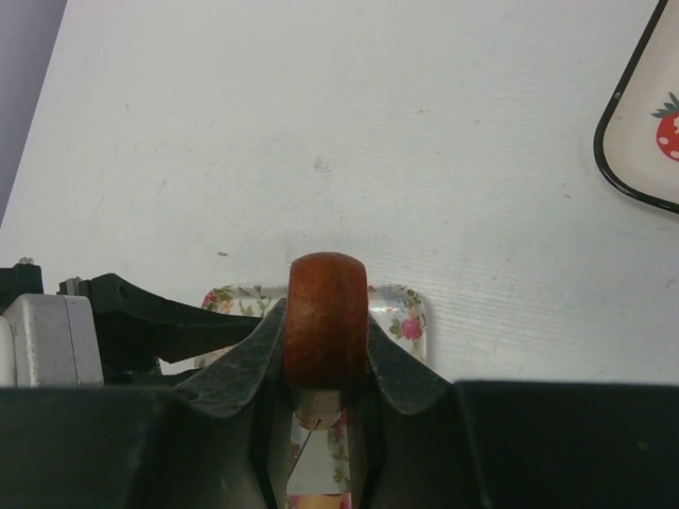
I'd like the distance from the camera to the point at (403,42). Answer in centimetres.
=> 42.1 centimetres
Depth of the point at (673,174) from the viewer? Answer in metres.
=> 0.310 metres
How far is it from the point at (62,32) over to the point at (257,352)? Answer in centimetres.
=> 76.6 centimetres
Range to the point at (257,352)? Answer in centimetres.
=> 9.7 centimetres
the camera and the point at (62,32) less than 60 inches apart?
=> Yes
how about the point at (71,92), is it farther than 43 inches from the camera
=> No
